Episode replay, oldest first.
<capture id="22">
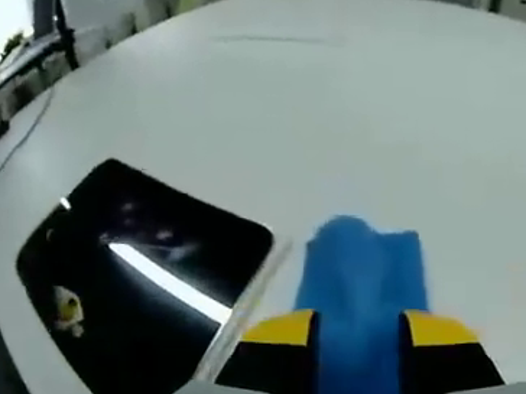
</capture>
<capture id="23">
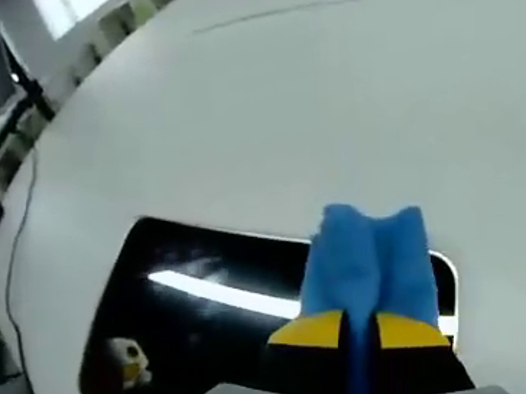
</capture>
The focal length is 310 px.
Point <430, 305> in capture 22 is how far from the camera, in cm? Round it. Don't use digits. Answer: Fourteen centimetres
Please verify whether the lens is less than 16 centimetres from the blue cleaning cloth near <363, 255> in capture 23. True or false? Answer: True
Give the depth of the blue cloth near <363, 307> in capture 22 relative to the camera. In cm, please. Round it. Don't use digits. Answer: Twelve centimetres
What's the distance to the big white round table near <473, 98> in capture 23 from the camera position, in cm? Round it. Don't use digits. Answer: Eighteen centimetres
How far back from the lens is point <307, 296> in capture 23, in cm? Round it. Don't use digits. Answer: Twelve centimetres
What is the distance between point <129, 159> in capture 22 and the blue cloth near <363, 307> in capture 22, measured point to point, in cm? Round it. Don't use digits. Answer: Twenty-seven centimetres
